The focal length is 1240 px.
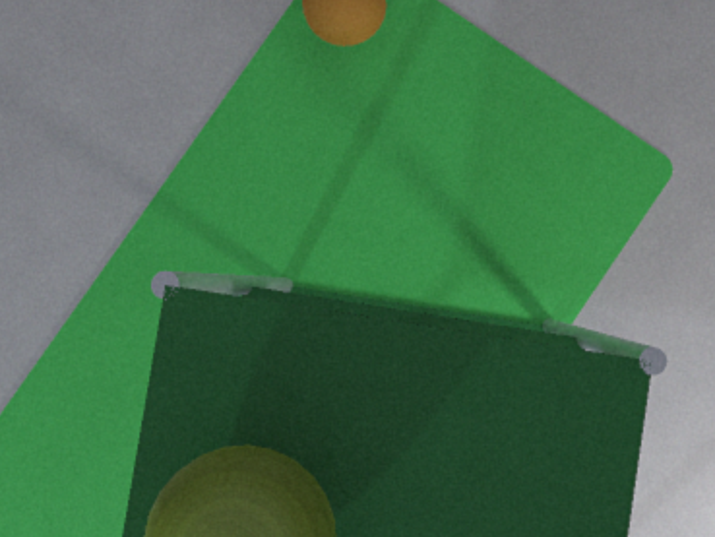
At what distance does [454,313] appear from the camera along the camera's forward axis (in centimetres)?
103.0

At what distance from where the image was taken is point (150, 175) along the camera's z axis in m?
1.05

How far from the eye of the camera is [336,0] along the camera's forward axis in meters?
0.98

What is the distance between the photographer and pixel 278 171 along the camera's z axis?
3.429ft

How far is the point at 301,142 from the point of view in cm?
104.4

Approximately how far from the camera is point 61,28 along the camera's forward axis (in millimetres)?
1060

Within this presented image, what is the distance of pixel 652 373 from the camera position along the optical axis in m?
0.56

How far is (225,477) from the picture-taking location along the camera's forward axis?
0.51 meters
